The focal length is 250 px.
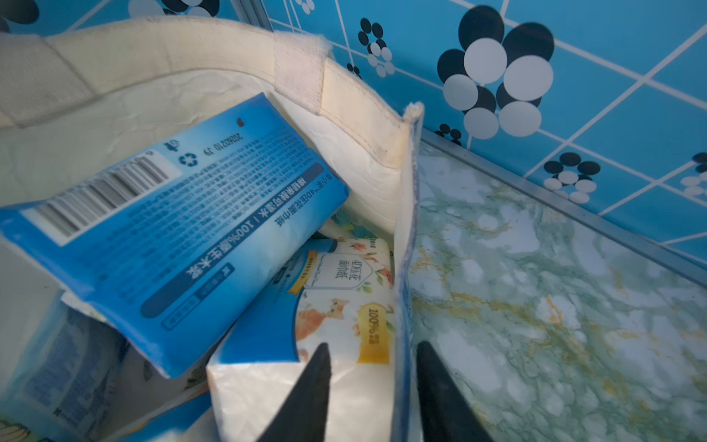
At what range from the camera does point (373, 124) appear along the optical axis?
5.44 inches

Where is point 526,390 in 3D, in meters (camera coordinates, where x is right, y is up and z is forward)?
(0.191, -0.197, 0.298)

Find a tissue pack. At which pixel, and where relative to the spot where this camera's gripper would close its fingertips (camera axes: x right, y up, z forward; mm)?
(344,290), offset (-14, 8, 57)

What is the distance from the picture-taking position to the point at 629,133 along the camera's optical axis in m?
0.289

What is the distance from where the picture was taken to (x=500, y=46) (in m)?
0.302

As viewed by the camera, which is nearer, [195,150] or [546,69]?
[195,150]

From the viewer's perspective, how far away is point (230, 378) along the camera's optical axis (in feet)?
0.392

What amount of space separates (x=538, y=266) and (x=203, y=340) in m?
0.396

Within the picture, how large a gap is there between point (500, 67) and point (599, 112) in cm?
12.4

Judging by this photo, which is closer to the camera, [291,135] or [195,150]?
[195,150]

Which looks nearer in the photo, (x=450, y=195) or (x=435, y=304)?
(x=435, y=304)

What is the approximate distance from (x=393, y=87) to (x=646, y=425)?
541 mm

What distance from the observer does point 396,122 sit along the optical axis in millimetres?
130

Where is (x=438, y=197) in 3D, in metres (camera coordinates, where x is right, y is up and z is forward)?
(0.114, 0.028, 0.394)

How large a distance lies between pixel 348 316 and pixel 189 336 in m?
0.078

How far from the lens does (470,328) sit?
0.325 metres

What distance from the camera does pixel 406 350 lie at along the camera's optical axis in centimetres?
8.3

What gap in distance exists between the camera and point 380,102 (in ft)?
0.437
